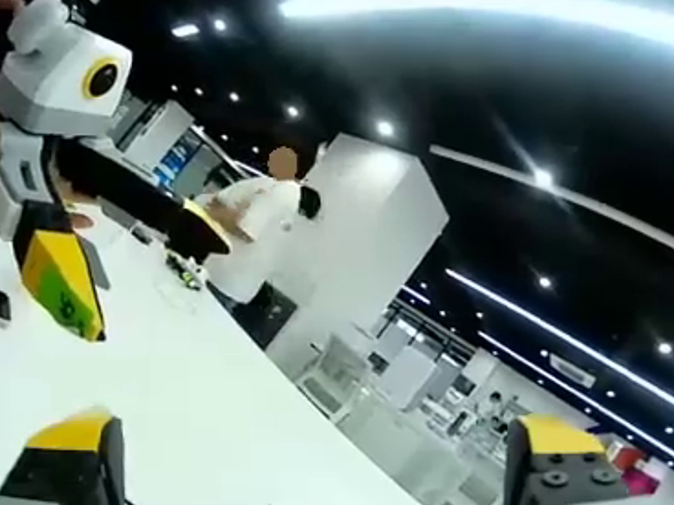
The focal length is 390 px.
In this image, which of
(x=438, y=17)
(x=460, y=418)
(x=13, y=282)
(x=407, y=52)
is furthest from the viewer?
(x=460, y=418)

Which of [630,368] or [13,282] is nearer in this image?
[13,282]

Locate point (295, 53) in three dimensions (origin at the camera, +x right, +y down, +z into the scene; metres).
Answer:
(-0.384, -1.950, 3.419)

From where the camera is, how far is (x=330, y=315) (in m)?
3.19

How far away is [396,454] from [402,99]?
2861 millimetres

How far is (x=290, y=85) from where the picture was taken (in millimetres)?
3927

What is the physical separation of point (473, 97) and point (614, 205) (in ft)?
4.74

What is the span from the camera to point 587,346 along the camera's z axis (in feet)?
13.40

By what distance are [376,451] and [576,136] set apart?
2.42 meters

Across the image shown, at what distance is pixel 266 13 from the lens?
3076 mm

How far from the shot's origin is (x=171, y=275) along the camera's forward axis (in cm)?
141.0

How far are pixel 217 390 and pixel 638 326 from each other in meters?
4.51

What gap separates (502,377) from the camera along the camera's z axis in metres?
6.18

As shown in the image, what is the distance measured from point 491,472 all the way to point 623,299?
2729 mm

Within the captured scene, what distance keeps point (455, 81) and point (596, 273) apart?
243.3 centimetres

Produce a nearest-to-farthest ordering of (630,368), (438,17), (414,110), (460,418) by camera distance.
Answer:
(438,17) → (460,418) → (414,110) → (630,368)

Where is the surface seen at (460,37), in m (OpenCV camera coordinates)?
(0.864, -1.441, 2.228)

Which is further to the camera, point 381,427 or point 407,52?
point 407,52

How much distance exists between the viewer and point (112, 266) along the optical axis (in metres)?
0.97

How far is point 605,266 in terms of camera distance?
3.16 metres

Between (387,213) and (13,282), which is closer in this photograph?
(13,282)

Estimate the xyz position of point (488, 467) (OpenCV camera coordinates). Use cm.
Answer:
(84.7, 119.0, 177.8)

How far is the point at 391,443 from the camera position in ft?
3.77
